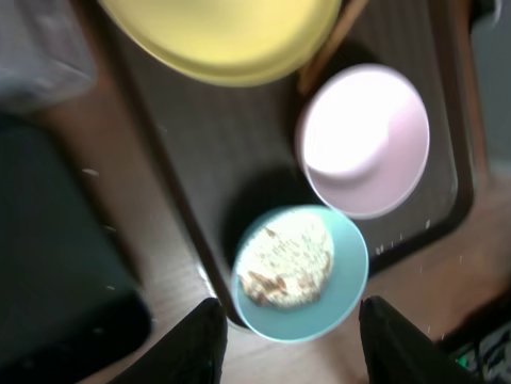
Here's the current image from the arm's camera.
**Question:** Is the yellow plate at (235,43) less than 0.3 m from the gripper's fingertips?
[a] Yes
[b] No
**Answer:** a

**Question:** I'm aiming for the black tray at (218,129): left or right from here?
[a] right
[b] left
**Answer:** b

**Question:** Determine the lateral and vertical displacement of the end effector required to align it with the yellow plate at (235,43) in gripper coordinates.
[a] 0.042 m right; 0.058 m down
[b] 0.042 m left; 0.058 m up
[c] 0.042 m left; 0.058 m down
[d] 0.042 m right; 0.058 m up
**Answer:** b

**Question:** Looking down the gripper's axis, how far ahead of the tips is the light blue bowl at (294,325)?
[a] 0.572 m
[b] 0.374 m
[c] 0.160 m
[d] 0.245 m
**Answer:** c

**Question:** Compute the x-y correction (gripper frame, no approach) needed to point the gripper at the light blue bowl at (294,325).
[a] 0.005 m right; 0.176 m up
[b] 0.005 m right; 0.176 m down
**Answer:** b

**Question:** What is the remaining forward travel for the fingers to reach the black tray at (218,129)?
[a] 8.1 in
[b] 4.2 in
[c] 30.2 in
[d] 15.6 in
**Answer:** a

